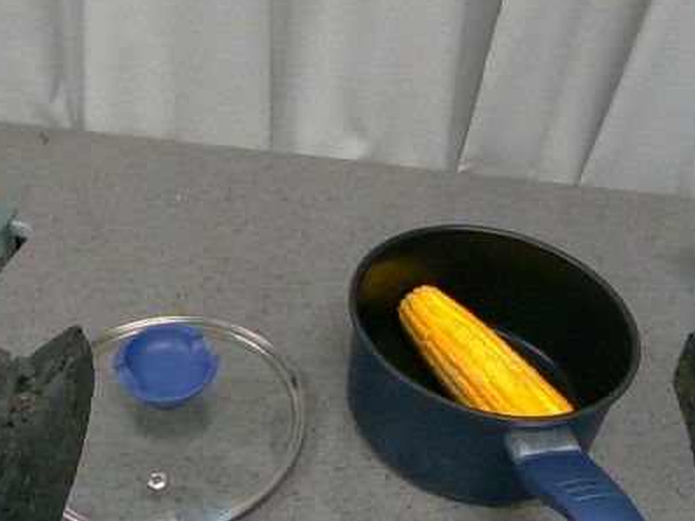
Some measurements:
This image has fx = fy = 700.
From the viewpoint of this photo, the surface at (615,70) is 66.1 cm away.
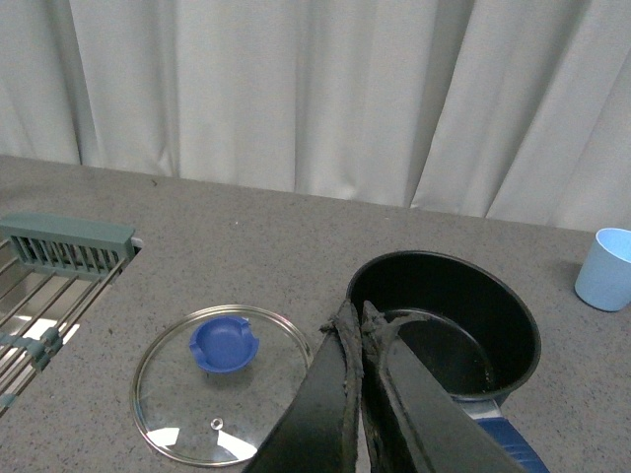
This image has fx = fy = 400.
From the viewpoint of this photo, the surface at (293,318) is 44.2 cm away.
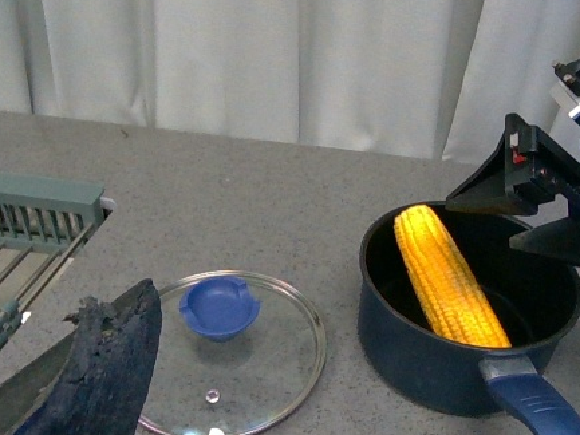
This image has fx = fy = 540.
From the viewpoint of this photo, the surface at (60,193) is 62.8 cm away.
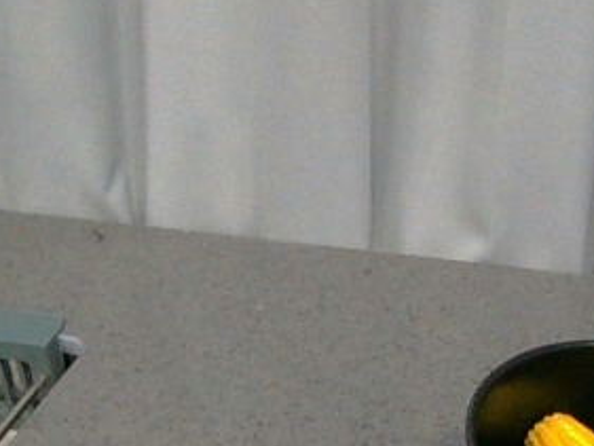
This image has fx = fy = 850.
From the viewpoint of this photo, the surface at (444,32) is 65.1 cm away.
